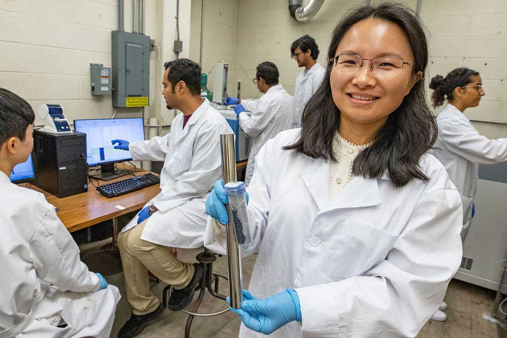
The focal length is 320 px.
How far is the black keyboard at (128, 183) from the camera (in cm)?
196.2
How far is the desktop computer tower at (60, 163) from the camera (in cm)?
170.4
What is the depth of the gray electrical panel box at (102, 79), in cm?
235.9
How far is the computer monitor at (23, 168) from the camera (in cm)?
170.7
